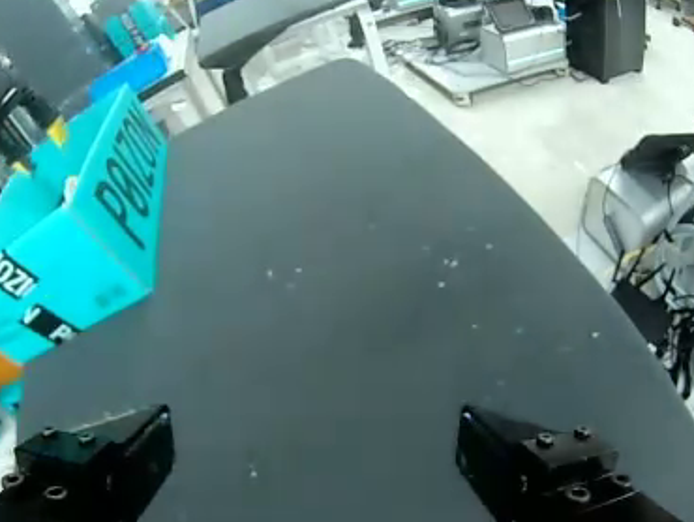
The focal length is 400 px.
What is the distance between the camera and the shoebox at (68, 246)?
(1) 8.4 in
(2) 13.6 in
2
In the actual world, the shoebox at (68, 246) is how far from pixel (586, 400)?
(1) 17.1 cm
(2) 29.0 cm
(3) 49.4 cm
3
